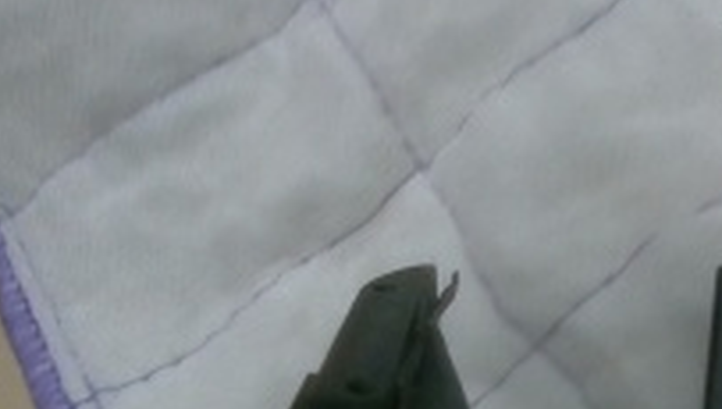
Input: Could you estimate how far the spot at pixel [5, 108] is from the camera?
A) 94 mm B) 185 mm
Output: B
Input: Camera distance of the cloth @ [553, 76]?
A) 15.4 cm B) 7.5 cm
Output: A
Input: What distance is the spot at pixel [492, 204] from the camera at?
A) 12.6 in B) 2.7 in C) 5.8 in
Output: C
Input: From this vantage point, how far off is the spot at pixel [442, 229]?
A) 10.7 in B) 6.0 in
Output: B
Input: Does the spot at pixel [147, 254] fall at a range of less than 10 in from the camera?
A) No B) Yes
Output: B
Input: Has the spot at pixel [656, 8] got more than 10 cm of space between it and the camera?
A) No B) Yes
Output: B
